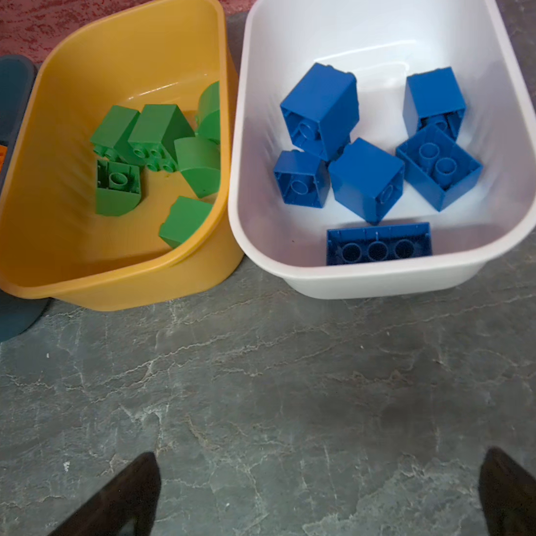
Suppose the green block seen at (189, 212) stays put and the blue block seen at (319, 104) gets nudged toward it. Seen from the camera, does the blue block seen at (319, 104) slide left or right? Left
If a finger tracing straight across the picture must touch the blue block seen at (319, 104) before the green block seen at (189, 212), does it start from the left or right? Right
